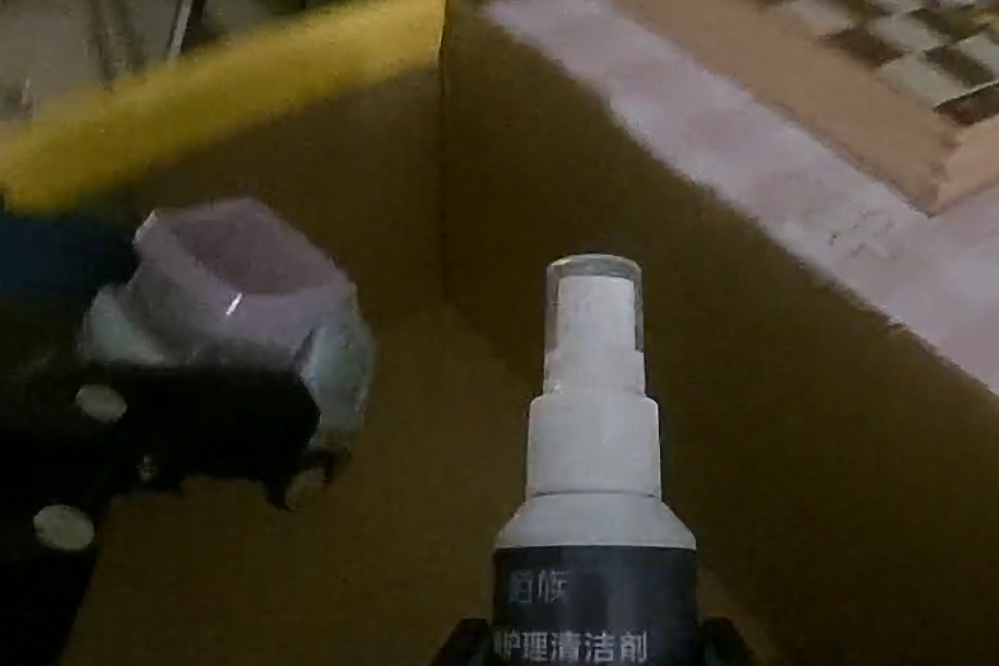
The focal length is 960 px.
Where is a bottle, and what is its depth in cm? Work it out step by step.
Location: (598, 623)
Opposite edges: (495, 579), (695, 579)
Span in the image = 695 − 495 = 200 px
Actual span ≈ 2.7 cm
Depth = focal length × actual span / span in the image = 960 × 2.7 / 200 = 13.0 cm
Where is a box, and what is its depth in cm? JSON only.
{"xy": [881, 525], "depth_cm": 18.7}
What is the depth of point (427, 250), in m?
0.30
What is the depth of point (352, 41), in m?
0.23
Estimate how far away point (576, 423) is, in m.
0.13
